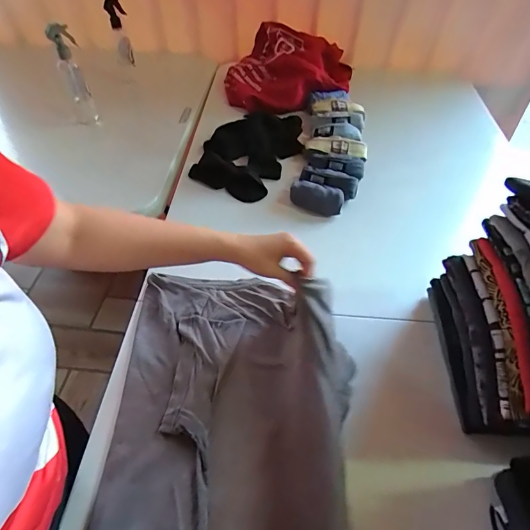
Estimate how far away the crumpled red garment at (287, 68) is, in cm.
100.7
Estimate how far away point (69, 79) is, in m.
0.842
